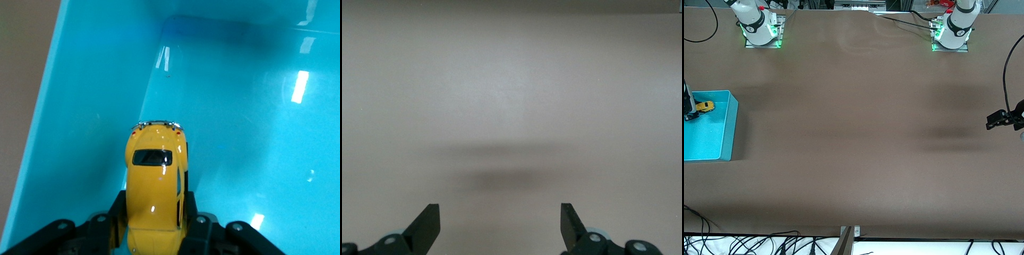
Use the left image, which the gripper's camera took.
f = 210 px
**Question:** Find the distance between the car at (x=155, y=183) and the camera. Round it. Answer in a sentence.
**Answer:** The range from the camera to the car at (x=155, y=183) is 13 cm.

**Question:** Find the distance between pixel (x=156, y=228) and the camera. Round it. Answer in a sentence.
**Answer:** The range from the camera to pixel (x=156, y=228) is 13 cm.

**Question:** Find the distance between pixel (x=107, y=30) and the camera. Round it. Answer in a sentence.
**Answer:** The range from the camera to pixel (x=107, y=30) is 12 cm.

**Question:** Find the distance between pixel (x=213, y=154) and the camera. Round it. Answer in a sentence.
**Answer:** The range from the camera to pixel (x=213, y=154) is 17 cm.

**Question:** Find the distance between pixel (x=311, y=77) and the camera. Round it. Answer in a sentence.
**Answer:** The range from the camera to pixel (x=311, y=77) is 16 cm.

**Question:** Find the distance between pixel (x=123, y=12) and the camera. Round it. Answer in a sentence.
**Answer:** The range from the camera to pixel (x=123, y=12) is 13 cm.

